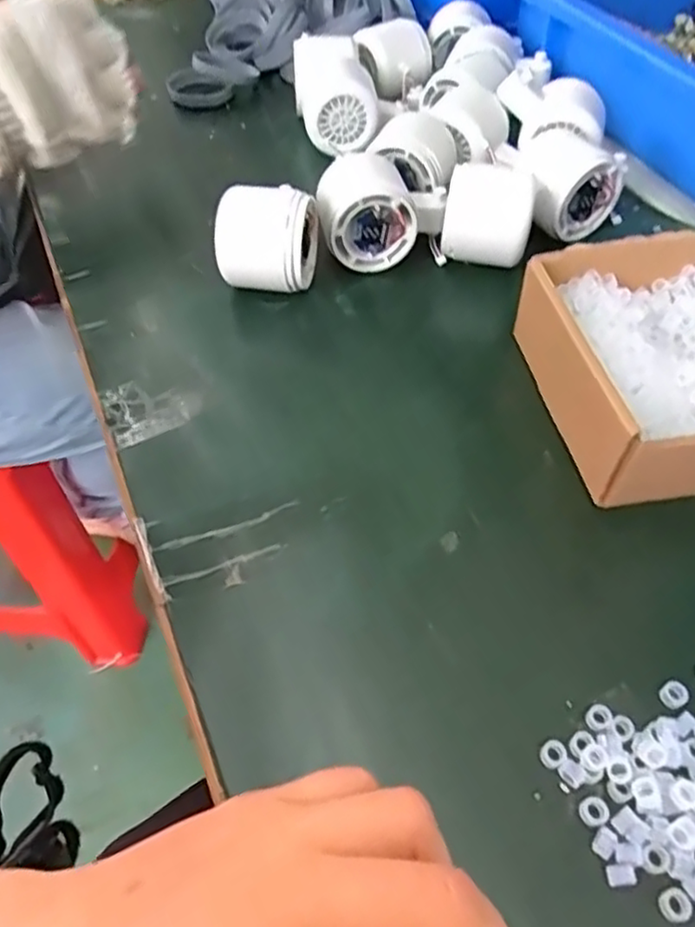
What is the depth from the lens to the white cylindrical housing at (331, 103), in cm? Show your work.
Edges: (331, 36), (341, 155)
True span across the line of sight ≈ 9.4 cm
Span in the image = √((341 - 331)² + (155 - 36)²) = 119 px
Focal length ≈ 660 px
Distance = focal length × true span / span in the image = 660 × 9.4 / 119 = 52.1 cm
